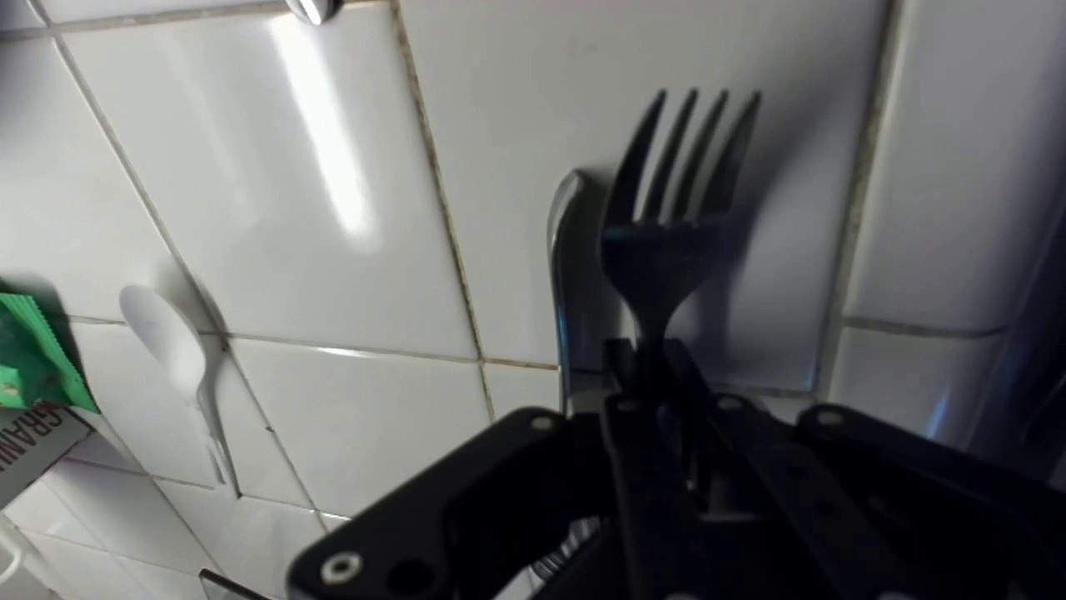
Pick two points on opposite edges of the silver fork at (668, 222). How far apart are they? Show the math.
True size ≈ 2.7 cm
Edge pixels: (605, 204), (719, 237)
Size in pixels = √((719 − 605)² + (237 − 204)²) = 119 px
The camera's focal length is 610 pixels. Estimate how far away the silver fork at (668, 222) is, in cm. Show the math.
Distance from the camera = focal length × true size ÷ size in pixels = 610 × 2.7 ÷ 119 = 13.8 cm
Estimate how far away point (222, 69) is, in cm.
16.4
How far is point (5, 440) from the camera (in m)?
0.293
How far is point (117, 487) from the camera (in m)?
0.362
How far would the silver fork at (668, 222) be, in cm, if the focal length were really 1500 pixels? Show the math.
Distance from the camera = focal length × true size ÷ size in pixels = 1500 × 2.7 ÷ 119 = 34.0 cm
